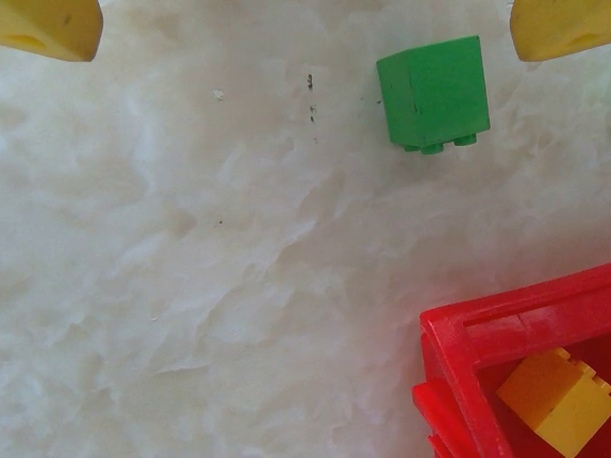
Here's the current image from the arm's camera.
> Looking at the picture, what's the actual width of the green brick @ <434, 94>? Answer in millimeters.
Around 42 mm.
